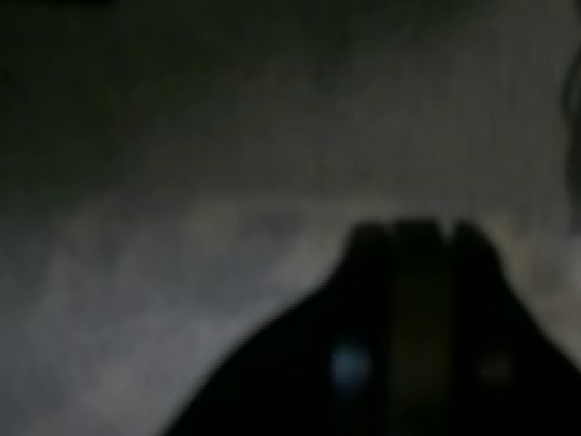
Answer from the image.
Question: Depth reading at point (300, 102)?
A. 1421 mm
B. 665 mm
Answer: B

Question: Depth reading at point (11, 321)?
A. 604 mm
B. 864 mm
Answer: B

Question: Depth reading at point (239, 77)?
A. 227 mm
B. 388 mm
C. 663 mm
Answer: C

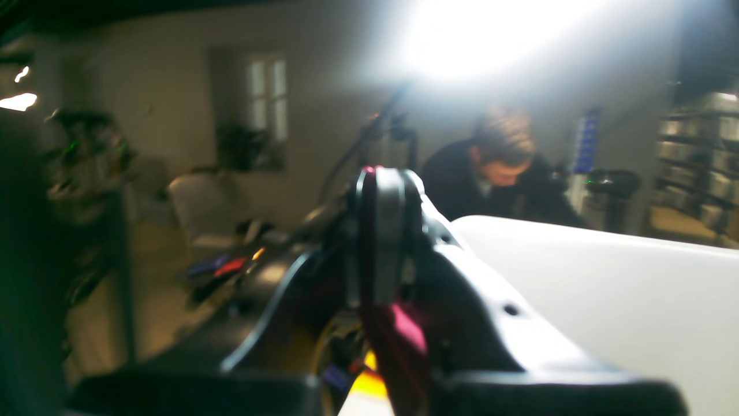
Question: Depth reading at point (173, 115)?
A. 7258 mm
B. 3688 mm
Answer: B

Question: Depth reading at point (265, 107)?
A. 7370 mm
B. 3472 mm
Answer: B

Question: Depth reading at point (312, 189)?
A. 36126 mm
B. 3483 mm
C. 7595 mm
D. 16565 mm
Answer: B

